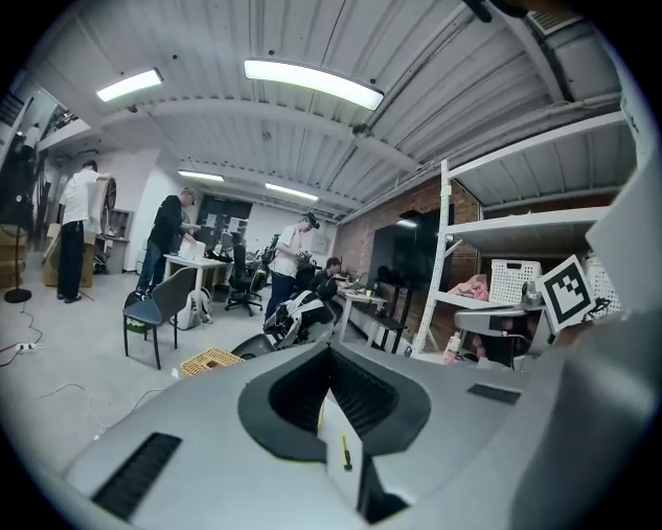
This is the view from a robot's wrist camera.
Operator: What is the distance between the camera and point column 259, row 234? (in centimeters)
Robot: 456.9 centimeters
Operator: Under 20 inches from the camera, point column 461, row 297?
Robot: no
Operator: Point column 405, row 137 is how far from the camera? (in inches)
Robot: 65.7 inches
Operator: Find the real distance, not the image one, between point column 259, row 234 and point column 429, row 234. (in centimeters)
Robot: 455.9 centimeters
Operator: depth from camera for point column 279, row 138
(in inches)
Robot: 83.3 inches
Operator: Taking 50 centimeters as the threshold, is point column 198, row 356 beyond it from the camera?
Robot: no
